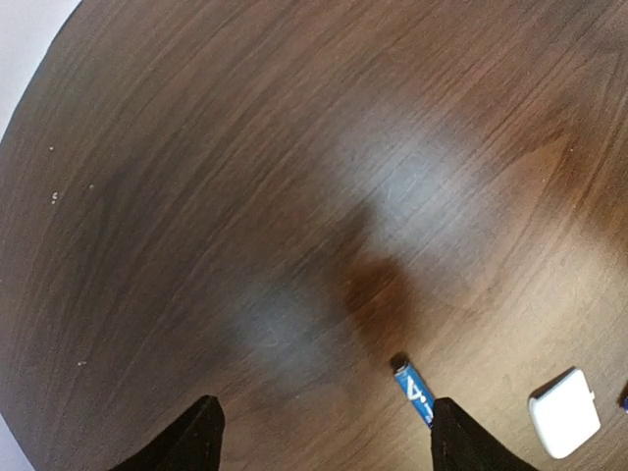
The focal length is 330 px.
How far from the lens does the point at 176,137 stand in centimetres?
18.5

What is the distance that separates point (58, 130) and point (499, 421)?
39.4cm

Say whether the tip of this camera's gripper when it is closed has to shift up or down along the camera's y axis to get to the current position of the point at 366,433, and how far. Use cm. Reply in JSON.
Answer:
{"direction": "down", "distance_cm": 4.9}

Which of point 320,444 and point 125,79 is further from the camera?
point 125,79

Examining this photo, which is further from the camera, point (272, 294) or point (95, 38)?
point (95, 38)

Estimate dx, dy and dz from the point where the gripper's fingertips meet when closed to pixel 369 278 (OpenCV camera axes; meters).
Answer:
(0.022, -0.037, 0.067)

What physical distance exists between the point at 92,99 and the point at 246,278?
203mm

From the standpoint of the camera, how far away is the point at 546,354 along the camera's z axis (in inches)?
5.48

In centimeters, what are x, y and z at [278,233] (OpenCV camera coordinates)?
(-2.3, -0.7, 17.0)

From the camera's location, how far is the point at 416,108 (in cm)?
15.4

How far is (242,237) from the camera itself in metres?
0.17

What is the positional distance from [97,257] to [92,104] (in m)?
0.12

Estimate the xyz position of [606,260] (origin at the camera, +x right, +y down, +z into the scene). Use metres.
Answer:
(0.152, 0.008, 0.131)

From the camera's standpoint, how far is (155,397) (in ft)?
0.63

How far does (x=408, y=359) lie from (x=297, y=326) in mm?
59

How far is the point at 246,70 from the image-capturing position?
175 millimetres

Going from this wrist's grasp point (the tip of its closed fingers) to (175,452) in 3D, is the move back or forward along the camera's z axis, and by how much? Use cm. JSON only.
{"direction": "back", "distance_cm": 3.2}

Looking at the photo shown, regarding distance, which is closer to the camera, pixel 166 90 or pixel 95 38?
pixel 166 90

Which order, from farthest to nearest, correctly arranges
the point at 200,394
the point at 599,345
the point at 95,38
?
1. the point at 95,38
2. the point at 200,394
3. the point at 599,345

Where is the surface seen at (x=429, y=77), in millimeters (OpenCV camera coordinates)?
(56, -88, 152)

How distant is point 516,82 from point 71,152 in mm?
319

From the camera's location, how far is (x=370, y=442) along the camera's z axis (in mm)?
160

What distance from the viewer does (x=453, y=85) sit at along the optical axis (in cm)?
14.9

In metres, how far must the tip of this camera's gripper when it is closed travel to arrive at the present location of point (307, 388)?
0.08

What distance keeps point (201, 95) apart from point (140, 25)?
0.11m

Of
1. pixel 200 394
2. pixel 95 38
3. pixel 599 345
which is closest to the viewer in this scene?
pixel 599 345

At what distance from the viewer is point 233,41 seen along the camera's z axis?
177 mm
